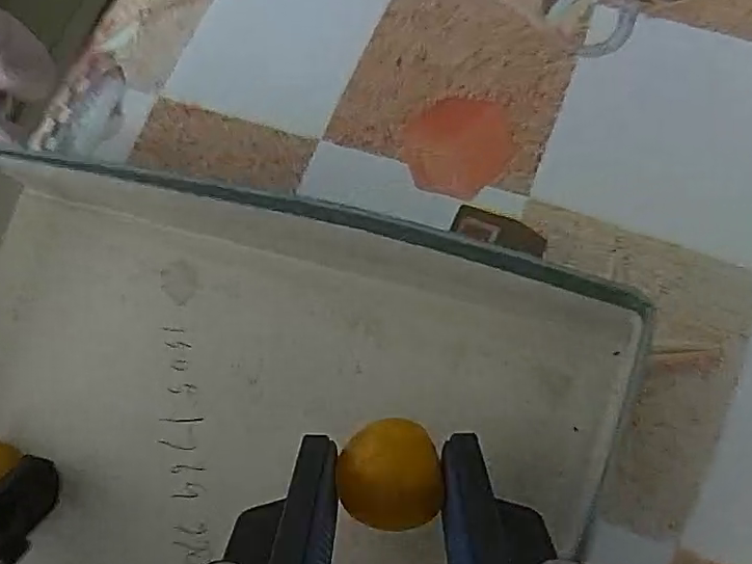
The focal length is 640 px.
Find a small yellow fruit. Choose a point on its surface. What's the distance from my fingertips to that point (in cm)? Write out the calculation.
Where the fingertips would meet: pixel (389, 471), depth ≈ 12.9 cm
Small yellow fruit: pixel (391, 484), depth ≈ 10.9 cm
Forward = object depth - fingertip depth = 10.9 - 12.9 = -2.0 cm
Right of the fingertips ≈ 0.0 cm
Down from the fingertips ≈ -0.3 cm
Straight-line distance = √(forward² + right² + down²) = √((-2.0)² + 0.0² + (-0.3)²) = 2.0 cm
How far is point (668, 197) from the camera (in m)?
0.144
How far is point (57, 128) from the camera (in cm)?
21.0
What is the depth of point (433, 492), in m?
0.112
